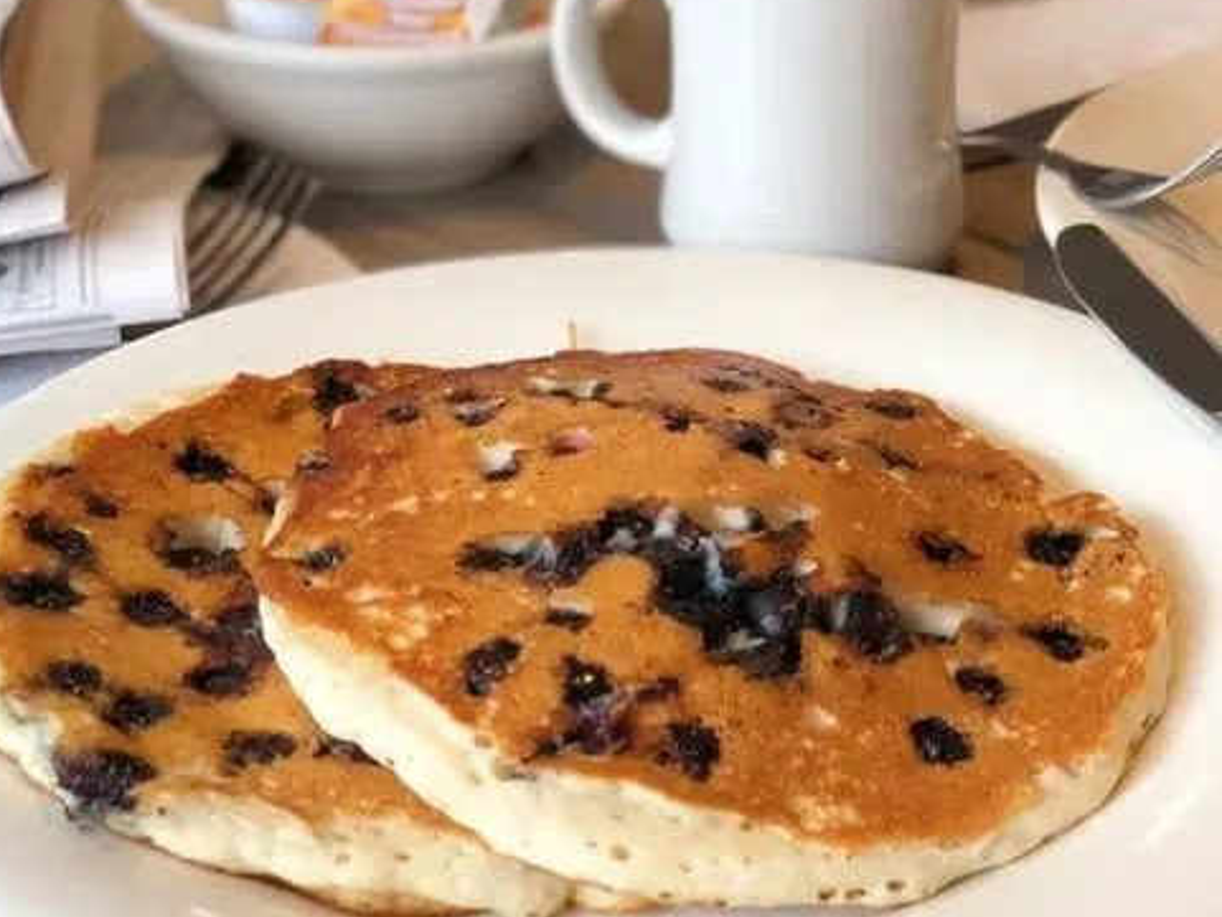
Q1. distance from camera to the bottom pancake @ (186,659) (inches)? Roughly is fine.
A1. It's 24 inches away.

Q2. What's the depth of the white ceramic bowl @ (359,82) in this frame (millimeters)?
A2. I'd estimate 819 millimeters.

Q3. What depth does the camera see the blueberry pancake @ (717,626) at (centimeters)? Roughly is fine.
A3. 61 centimeters.

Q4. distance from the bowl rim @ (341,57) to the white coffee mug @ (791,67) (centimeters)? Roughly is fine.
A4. approx 12 centimeters

